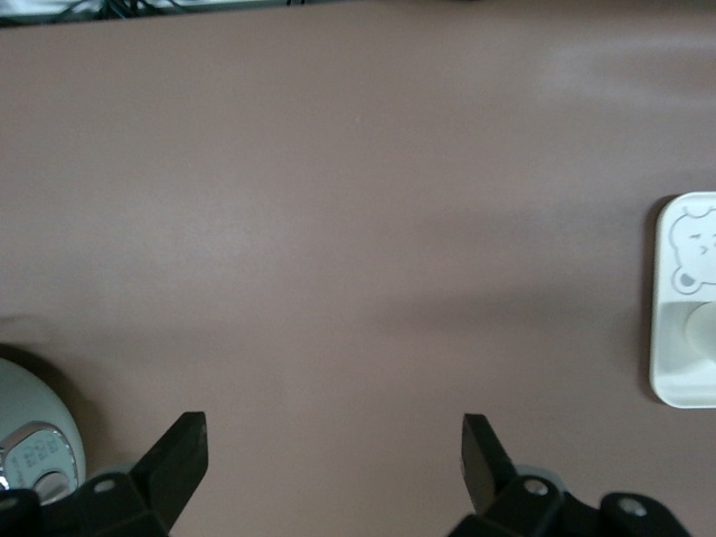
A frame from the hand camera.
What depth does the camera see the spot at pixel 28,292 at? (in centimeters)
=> 45.3 cm.
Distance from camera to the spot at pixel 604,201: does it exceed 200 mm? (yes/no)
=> Yes.
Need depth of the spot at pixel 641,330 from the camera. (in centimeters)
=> 45.0 cm.
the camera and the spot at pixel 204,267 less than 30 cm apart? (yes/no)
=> No.
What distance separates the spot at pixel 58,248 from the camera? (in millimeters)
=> 449 mm.
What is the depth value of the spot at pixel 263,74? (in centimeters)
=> 43.2 cm.
